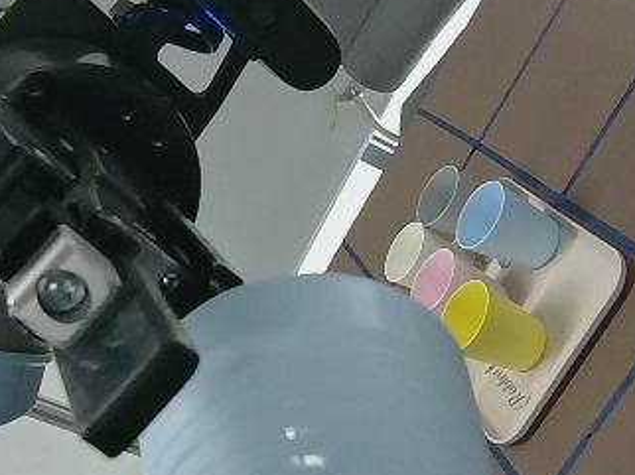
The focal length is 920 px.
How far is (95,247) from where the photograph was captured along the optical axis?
0.538 ft

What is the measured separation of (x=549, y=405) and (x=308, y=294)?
0.75m

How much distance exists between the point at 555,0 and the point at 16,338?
40.39 inches

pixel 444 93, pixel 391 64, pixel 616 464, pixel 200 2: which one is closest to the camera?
pixel 200 2

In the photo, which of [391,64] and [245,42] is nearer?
[245,42]

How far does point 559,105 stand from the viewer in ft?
3.58

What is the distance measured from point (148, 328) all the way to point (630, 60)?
956 mm

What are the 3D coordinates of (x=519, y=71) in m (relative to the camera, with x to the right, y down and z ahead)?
(0.259, -0.213, 1.207)

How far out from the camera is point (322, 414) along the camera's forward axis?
0.16 metres

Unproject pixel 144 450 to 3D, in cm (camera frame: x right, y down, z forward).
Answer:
(-3.4, 4.2, 17.8)

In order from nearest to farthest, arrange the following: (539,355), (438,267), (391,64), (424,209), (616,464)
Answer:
(616,464)
(539,355)
(438,267)
(424,209)
(391,64)

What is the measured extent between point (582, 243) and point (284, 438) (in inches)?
32.44

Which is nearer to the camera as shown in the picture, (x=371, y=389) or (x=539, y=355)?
(x=371, y=389)

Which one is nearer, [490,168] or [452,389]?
[452,389]

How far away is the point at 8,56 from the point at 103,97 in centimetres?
3.6

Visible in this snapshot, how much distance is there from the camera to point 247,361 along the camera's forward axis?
171mm

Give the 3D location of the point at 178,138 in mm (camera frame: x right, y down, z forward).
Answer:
(-40, -28, 262)

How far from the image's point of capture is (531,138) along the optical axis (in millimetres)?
1112

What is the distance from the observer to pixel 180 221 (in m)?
0.23

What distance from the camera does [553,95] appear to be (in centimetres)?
111.2

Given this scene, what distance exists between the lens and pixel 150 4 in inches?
11.15

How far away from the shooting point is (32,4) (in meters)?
0.28

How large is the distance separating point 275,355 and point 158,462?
1.21 inches
